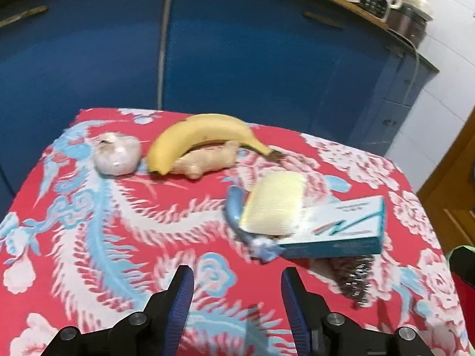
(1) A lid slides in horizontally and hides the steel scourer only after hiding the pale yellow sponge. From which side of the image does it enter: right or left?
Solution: Left.
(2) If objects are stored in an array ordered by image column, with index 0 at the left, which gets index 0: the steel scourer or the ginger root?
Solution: The ginger root.
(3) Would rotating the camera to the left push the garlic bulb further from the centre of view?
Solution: No.
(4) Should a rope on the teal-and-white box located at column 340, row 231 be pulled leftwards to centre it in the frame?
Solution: Yes.
